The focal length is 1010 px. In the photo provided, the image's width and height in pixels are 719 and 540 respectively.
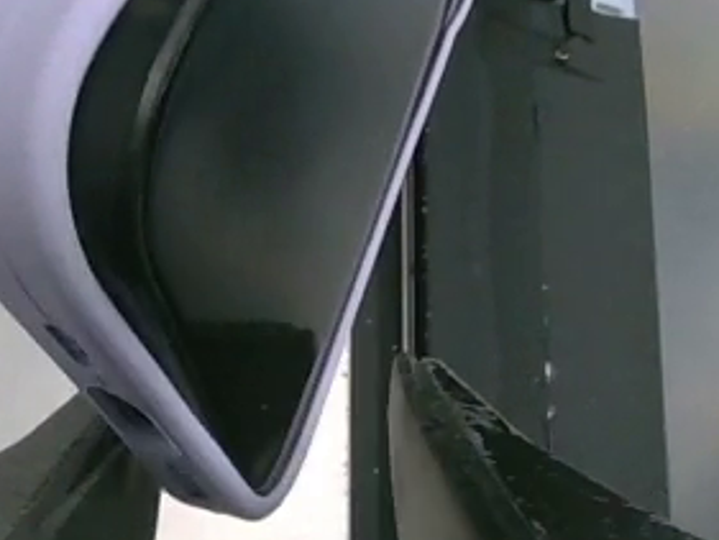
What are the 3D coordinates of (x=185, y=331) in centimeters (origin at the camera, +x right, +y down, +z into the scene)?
(-1.5, 0.5, 8.3)

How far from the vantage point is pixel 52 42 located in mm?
62

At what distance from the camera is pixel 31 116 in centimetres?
6.2

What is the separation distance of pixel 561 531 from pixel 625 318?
422mm

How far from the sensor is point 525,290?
47.1 cm

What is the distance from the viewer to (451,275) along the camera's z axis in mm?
456

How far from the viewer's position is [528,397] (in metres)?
0.46

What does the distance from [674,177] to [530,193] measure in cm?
9.2

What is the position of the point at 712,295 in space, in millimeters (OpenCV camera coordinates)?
(178, 13, 521)

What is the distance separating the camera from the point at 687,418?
19.54 inches

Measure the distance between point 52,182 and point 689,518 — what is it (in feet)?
1.54

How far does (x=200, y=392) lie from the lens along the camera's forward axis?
0.09 meters

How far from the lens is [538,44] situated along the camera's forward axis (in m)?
0.50

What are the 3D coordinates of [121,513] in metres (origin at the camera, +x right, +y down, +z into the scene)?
(-0.028, 0.028, 0.115)

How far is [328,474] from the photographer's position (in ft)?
1.33

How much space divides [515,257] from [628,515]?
1.266 ft

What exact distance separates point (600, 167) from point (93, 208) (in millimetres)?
461
